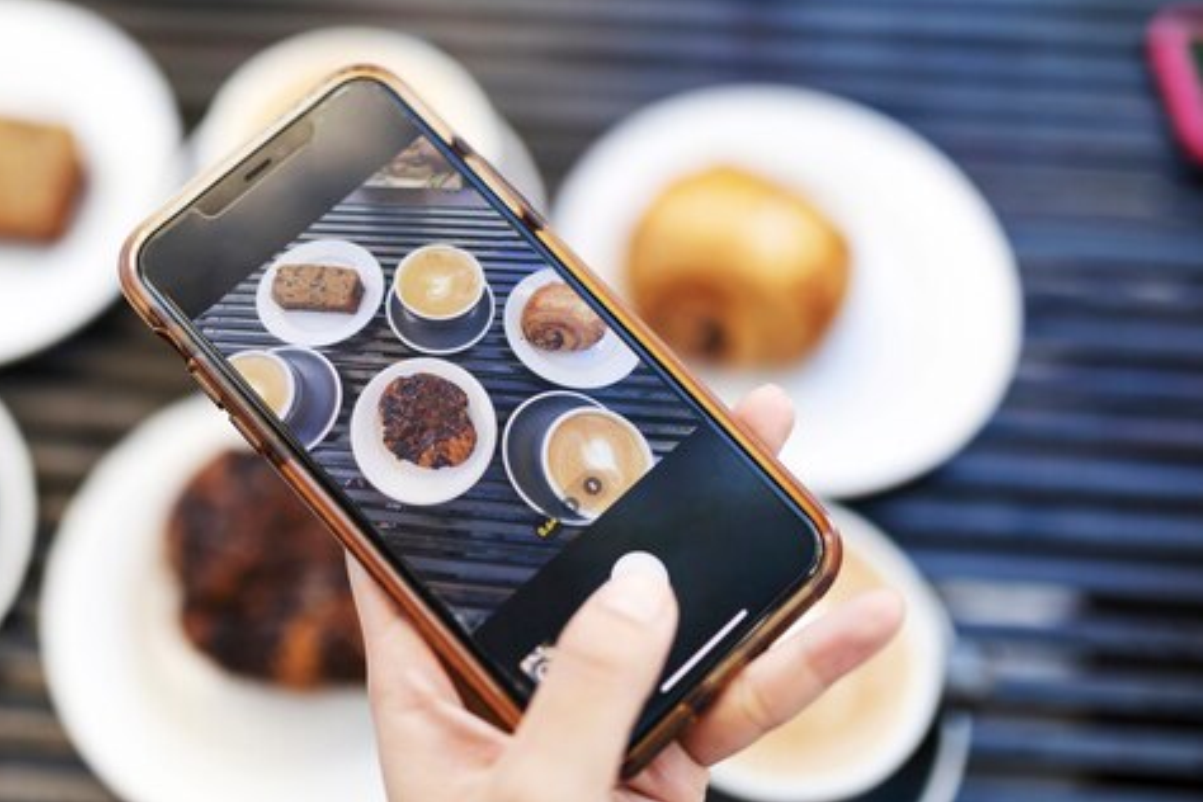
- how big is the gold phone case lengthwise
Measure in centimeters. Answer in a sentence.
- Taking its longest dimension, the gold phone case measures about 17.9 centimeters.
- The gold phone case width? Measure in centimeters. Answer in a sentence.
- From the image, the width of the gold phone case is estimated at 9.0 centimeters.
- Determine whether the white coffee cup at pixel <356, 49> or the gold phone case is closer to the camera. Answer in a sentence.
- Comparing how far the white coffee cup at pixel <356, 49> and the gold phone case are from the camera, the nearer is the gold phone case.
